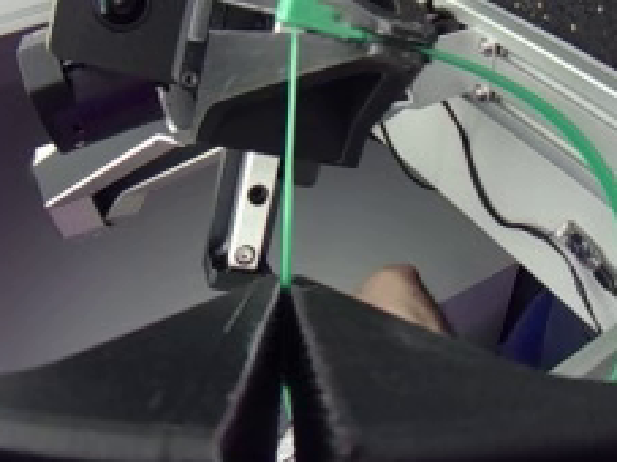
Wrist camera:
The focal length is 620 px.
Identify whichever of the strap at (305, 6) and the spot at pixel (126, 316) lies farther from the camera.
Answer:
The spot at pixel (126, 316).
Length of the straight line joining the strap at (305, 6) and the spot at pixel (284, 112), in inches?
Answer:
About 2.7in.
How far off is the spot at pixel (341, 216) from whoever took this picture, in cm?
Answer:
About 179.7cm.
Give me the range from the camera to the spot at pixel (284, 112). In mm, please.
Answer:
About 161mm.
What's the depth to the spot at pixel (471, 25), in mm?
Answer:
About 442mm.
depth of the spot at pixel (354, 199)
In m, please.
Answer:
About 1.852m.
